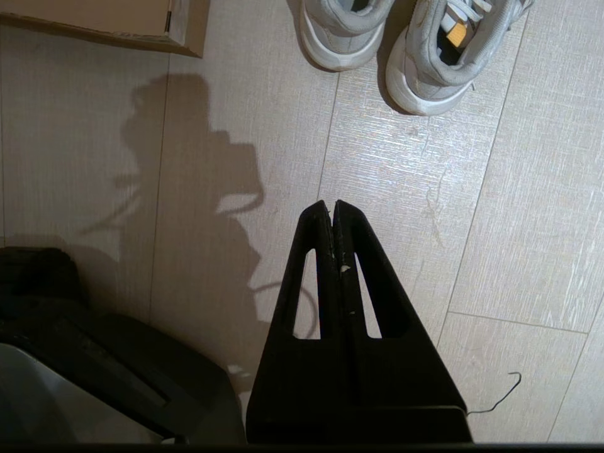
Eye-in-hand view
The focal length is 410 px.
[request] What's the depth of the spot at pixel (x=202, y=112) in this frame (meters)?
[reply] 0.491m.
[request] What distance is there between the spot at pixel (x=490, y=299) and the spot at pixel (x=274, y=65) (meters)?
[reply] 0.411m.
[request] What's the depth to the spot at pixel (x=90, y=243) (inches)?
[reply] 21.0in.
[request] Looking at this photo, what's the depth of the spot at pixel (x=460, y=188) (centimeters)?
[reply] 50.6cm.
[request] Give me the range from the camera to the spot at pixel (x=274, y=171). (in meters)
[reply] 0.507m.
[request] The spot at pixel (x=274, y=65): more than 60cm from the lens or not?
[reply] No.
